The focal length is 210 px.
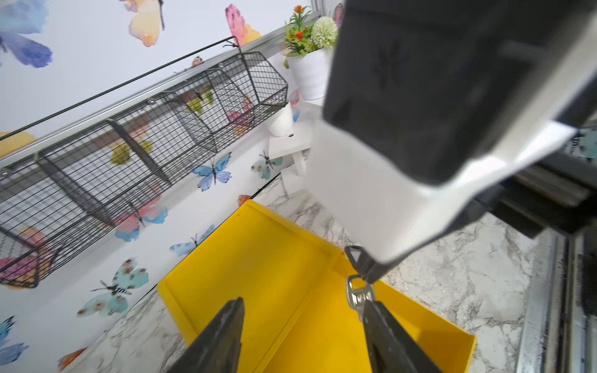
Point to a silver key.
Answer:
[358,295]

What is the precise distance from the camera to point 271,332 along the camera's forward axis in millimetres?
218

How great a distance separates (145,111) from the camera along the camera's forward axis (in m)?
0.462

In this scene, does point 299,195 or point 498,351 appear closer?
point 498,351

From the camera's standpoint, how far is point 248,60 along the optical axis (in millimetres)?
561

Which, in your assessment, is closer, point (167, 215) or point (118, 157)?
point (118, 157)

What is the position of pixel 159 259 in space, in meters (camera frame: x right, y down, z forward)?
(-0.402, 0.183, 0.589)

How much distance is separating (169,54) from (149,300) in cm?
57.2

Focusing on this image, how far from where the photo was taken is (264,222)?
0.332 m

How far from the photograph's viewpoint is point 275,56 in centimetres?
65.6

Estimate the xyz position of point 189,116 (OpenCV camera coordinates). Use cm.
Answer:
(-28.5, -17.6, 53.3)

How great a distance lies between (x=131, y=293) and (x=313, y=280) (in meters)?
0.589

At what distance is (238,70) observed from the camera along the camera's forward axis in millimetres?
570

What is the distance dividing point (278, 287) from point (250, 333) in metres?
0.052

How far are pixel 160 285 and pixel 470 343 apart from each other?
36.2 centimetres

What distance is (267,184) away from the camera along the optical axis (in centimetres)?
80.5

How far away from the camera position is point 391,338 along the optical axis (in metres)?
0.068

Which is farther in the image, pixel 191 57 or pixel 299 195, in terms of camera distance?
pixel 299 195
